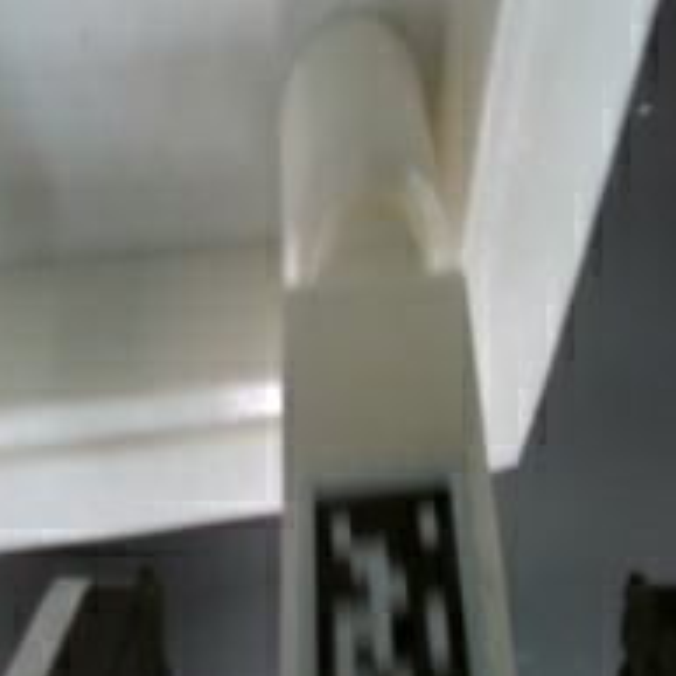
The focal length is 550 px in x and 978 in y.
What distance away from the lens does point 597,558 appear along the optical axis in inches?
9.73

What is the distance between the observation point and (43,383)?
0.124 m

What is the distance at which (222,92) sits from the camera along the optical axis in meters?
0.121

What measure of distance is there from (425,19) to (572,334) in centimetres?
8.8

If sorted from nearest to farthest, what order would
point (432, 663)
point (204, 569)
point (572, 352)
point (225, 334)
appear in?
1. point (432, 663)
2. point (225, 334)
3. point (572, 352)
4. point (204, 569)

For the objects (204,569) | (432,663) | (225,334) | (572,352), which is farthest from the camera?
(204,569)

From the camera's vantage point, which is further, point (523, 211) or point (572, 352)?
point (572, 352)

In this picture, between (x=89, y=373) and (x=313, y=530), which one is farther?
(x=89, y=373)

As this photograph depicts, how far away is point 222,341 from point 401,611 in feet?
0.215

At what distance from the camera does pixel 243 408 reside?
0.127 meters

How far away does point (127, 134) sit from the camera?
0.406 ft

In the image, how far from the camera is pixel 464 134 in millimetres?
104

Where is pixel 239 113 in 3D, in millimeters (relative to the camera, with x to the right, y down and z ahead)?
(-22, -28, 124)

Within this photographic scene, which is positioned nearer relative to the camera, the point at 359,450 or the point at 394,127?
the point at 359,450

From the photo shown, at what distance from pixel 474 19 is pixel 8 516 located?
12.1 centimetres

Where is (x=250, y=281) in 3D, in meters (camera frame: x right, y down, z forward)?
(-0.021, -0.008, 0.136)

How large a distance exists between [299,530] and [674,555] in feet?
0.783

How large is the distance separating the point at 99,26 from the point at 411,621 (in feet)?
0.289

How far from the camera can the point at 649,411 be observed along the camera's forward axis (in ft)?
0.648

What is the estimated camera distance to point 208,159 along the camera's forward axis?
0.128 meters

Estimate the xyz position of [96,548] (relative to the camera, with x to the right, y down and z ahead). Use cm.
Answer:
(-8.6, 4.2, 20.2)

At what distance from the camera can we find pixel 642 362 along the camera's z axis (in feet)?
0.604
